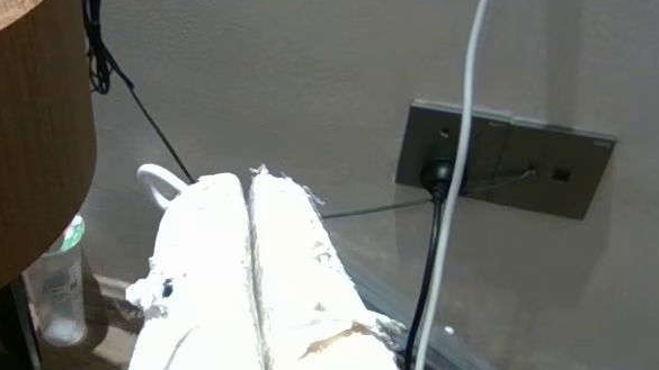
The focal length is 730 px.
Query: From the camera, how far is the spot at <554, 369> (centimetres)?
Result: 85.7 cm.
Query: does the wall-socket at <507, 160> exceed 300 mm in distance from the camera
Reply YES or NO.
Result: YES
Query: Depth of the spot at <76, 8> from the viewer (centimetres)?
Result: Approximately 42.3 cm.
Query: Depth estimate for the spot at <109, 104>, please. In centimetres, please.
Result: 75.8 cm or so.
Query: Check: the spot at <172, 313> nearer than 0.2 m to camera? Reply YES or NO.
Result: YES
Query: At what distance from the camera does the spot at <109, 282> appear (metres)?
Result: Depth: 0.949 m.
